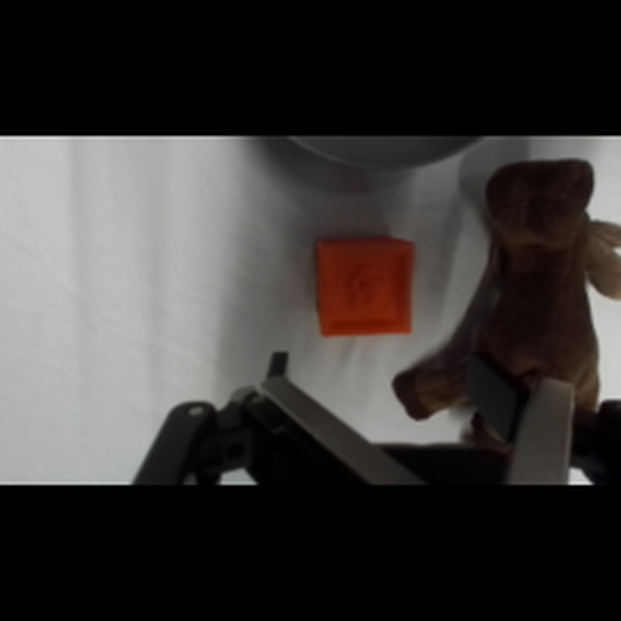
- Locate a red cube with one point.
- <364, 286>
